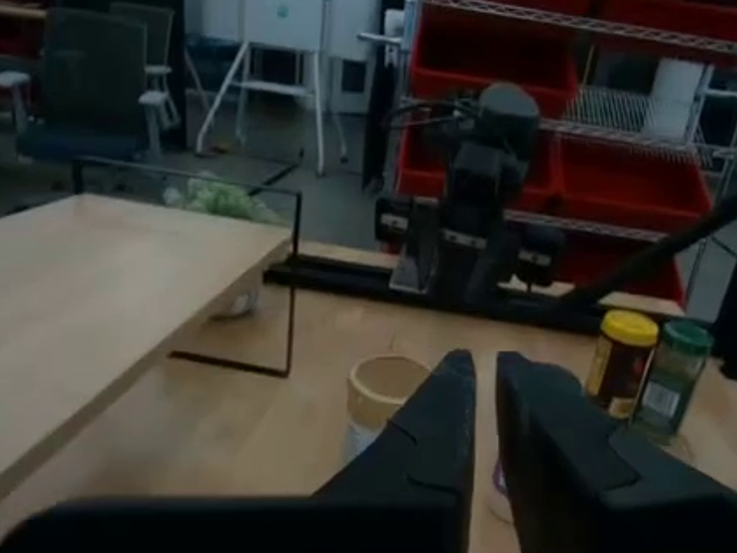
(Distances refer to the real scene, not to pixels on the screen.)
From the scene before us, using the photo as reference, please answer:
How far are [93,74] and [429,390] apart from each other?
3608 mm

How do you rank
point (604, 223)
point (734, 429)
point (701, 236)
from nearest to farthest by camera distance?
point (734, 429)
point (701, 236)
point (604, 223)

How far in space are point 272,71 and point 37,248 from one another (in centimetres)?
499.6

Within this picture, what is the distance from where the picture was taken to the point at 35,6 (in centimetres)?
363.8

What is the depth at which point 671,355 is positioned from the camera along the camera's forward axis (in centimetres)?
47.6

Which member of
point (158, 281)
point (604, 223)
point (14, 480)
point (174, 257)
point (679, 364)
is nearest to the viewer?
point (14, 480)

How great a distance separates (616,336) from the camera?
18.81 inches

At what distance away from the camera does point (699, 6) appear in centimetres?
165.8

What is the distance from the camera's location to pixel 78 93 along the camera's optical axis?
10.564 feet

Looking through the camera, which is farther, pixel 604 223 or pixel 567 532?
pixel 604 223

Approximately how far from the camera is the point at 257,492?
40.8cm

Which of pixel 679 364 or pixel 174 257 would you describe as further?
pixel 679 364

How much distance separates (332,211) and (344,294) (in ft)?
9.20

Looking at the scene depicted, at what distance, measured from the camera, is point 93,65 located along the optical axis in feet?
10.50

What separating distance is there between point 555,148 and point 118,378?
76.87 inches

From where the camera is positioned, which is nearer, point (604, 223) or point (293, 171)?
point (604, 223)

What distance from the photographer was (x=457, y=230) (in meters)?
0.54

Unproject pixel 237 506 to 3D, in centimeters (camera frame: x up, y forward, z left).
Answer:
(-1.4, 3.6, 0.8)

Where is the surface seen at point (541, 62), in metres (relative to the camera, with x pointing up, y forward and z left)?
(0.757, 1.950, -0.613)

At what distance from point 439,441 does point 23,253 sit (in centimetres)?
39.8

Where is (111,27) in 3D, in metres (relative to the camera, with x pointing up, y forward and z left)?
(1.317, 3.170, 1.344)

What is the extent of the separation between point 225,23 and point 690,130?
12.890 ft

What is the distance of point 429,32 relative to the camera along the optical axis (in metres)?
1.97
